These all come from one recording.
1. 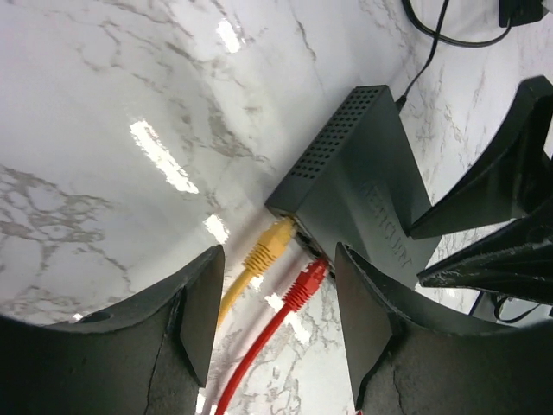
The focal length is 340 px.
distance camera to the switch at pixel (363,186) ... 20.3 cm
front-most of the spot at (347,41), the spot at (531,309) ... The spot at (347,41)
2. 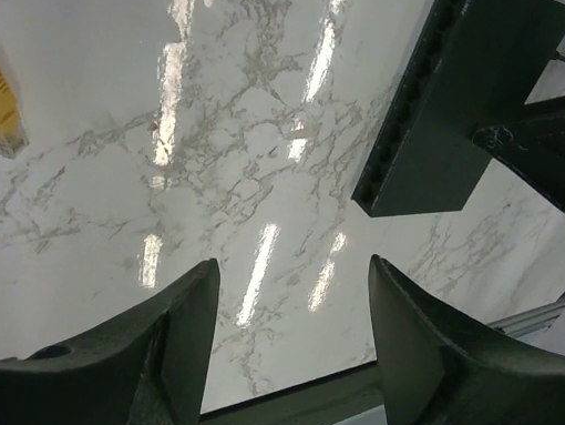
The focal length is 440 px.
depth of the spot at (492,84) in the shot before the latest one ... 36.4 cm
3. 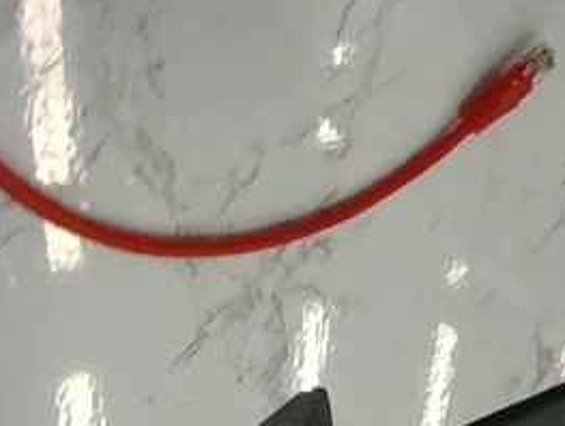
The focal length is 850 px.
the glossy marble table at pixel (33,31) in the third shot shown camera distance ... 23.5 cm
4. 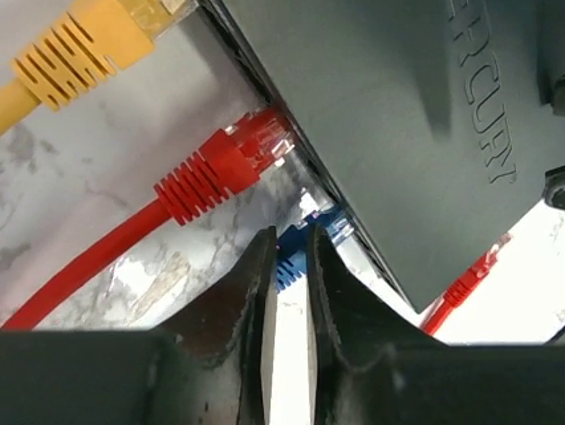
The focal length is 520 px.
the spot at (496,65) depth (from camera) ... 13.6 cm
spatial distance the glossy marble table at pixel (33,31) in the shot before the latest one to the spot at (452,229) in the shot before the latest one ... 18.4 cm
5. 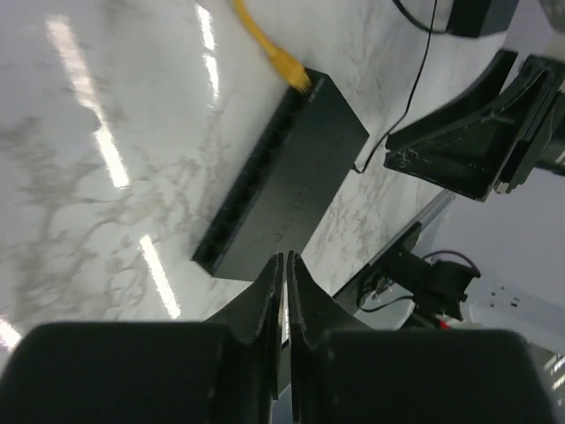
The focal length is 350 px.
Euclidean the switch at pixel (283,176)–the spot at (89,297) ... 14.4 cm
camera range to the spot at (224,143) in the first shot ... 16.4 cm
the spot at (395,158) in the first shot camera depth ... 22.0 cm
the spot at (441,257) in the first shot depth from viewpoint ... 36.9 cm
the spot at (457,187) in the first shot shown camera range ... 21.9 cm
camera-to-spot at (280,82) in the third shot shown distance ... 27.8 cm
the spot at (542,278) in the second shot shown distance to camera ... 62.9 cm
